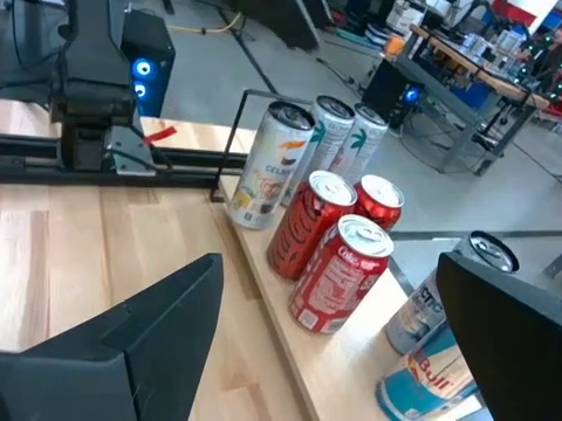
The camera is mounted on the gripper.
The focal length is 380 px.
After a vertical cut through the gripper's center, which piece, left or right, should I keep to hold on to the silver canned beverage seen at (416, 323)?
Answer: right
Someone who gets it right says the silver canned beverage seen at (416, 323) is on which side of the gripper in the camera view, left or right?
Answer: right
